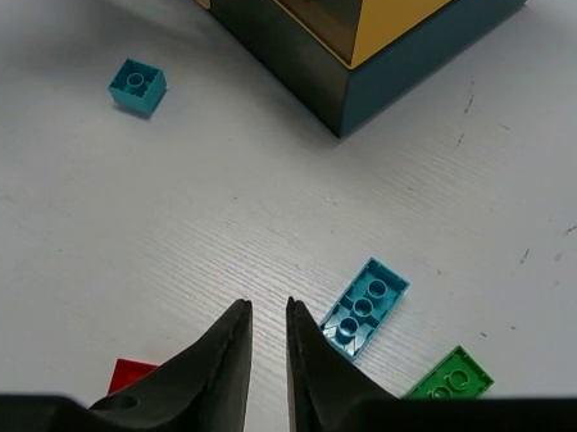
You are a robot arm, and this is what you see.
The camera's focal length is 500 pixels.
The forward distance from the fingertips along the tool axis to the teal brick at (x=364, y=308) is 4.1 inches.
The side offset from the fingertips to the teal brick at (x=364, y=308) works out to 2.2 inches right.
